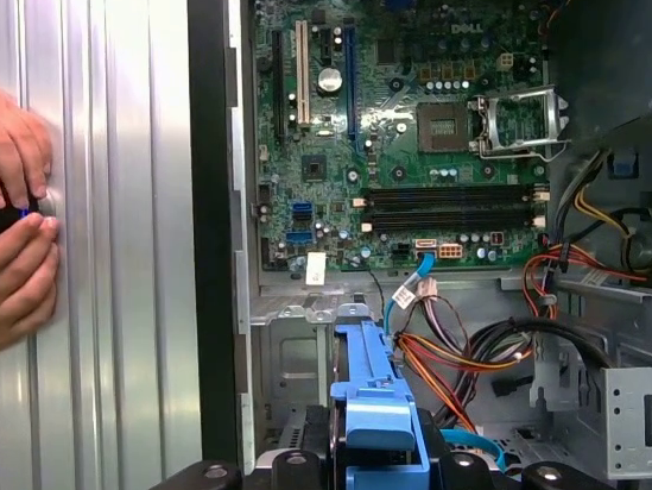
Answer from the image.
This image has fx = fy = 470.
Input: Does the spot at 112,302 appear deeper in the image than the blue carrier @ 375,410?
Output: yes
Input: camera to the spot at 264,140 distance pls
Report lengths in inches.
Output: The camera is 15.8 in from the spot at 264,140.
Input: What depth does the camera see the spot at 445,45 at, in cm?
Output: It's roughly 38.7 cm from the lens.
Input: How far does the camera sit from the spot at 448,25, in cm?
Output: The spot at 448,25 sits about 39.4 cm away.
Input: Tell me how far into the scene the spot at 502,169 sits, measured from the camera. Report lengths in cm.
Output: I'd estimate 39.3 cm.
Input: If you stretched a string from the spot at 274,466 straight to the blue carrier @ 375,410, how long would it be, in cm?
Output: My estimate is 3.1 cm.
